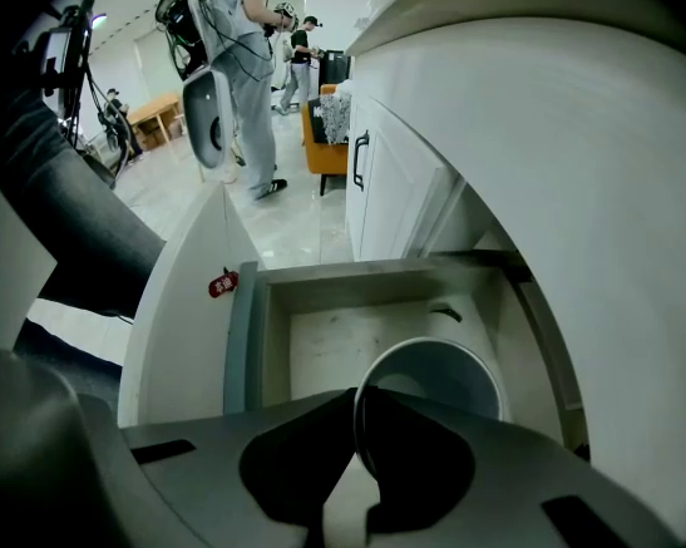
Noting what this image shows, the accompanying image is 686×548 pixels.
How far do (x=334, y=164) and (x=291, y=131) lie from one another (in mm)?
1395

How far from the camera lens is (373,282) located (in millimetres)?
151

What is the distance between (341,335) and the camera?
0.171m

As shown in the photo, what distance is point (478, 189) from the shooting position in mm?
79

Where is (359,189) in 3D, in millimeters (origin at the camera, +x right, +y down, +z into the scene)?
(38, -212, 453)

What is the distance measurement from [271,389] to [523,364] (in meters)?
0.210

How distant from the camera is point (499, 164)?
0.203 feet

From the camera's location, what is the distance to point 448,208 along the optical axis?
128 mm

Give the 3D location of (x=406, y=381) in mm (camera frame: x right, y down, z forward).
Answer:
(44, 76, 114)

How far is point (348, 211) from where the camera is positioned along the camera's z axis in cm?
77.7

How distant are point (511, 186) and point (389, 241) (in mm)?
179

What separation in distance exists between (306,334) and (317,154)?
100.7 centimetres

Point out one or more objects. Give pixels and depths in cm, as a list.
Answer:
- pale round cup (447,374): 10.1 cm
- drawer (263,345): 11.3 cm

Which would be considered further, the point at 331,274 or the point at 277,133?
the point at 277,133

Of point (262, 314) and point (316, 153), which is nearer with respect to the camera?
point (262, 314)

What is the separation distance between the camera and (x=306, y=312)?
0.182m

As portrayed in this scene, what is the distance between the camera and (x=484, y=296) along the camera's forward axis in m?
0.168

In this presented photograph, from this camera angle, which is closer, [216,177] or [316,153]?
[316,153]
